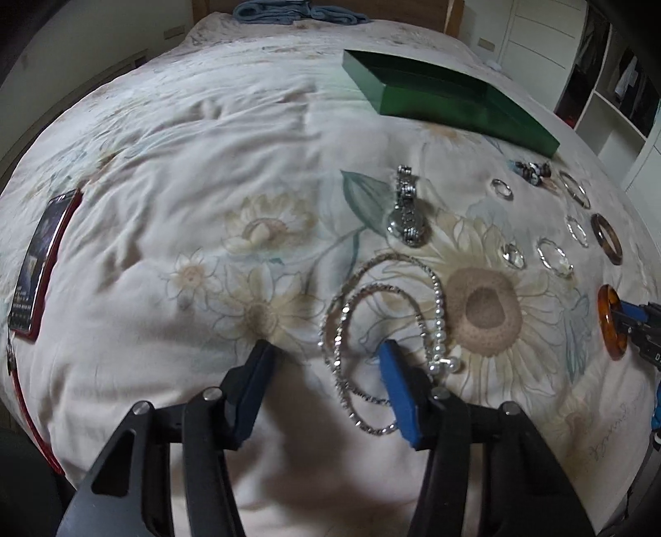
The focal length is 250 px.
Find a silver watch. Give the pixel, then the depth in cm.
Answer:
[407,210], 14.9 cm

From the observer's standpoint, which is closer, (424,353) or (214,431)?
(214,431)

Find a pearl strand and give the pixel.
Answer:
[440,330]

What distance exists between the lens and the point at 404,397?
0.077 metres

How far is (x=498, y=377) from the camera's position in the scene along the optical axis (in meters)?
0.096

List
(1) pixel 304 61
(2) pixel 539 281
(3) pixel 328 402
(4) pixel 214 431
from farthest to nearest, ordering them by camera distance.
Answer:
(1) pixel 304 61 → (2) pixel 539 281 → (3) pixel 328 402 → (4) pixel 214 431

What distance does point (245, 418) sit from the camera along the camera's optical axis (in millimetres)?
71

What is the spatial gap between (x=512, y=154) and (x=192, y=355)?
13.61 inches

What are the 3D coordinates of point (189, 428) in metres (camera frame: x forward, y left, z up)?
(0.057, 0.040, -0.044)

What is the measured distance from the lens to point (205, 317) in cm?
11.2

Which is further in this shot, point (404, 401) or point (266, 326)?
point (266, 326)

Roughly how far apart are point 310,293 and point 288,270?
0.017 metres

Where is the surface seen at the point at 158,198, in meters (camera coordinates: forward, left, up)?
(0.146, 0.121, 0.057)

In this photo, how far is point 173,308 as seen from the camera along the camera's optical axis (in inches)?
4.38

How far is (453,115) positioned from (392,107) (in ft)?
0.236

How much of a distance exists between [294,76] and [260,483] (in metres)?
0.411

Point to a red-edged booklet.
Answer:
(41, 264)

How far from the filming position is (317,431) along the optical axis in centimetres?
9.1

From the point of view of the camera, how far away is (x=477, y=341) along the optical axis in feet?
0.347

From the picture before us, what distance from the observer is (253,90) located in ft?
0.783
